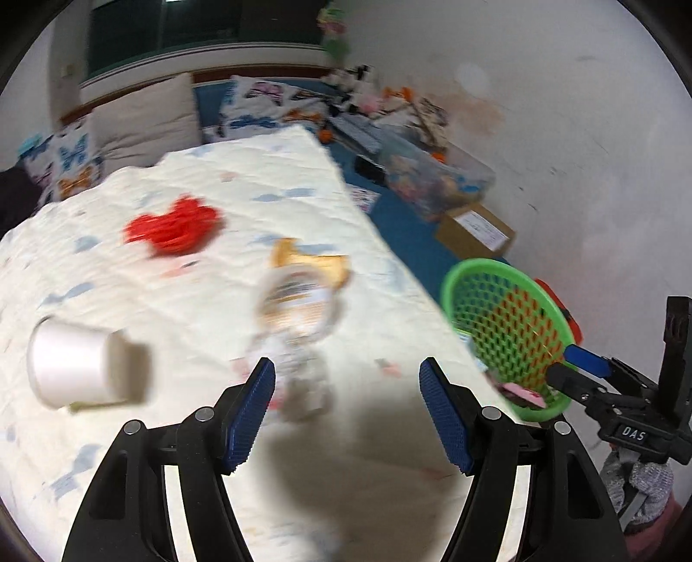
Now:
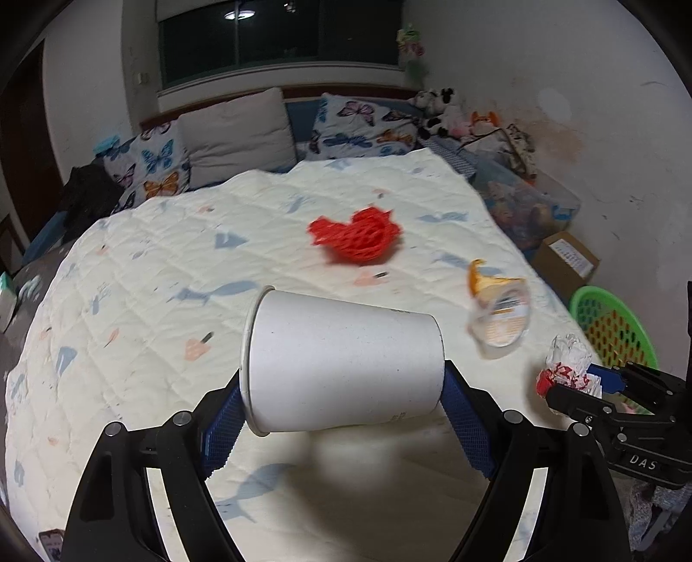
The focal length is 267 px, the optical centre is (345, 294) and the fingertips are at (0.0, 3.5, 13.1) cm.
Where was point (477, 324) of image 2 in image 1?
[263, 313]
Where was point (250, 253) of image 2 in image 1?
[98, 254]
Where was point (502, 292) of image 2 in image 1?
[279, 277]
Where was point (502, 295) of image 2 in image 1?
[281, 281]
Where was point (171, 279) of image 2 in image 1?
[43, 287]
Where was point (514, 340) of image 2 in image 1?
[317, 328]
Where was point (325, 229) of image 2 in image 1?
[144, 225]
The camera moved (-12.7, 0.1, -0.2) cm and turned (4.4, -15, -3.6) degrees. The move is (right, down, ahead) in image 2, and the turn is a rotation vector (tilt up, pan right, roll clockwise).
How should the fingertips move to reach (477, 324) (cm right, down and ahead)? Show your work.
Match in image 1: (263, 313)
Lens distortion: too large to triangulate
Depth ~ 21.9 cm
Right of the camera ~ 12.0 cm
Down from the camera ~ 2.7 cm
From the fingertips = (right, down, depth) - fingertips = (12.0, 2.7, 21.9) - (0.0, 3.5, 13.1) = (12.0, -0.8, 8.8) cm
Is that point where the fingertips would close? no
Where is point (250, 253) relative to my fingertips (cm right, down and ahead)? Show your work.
Match in image 1: (98, 254)
Lens distortion: too large to triangulate
Depth ~ 29.7 cm
Right of the camera ~ -11.1 cm
Down from the camera ~ -4.8 cm
From the fingertips = (right, down, depth) - fingertips = (-11.1, -4.8, 29.7) - (0.0, 3.5, 13.1) = (-11.1, -8.3, 16.6) cm
Is that point where the fingertips would close? no
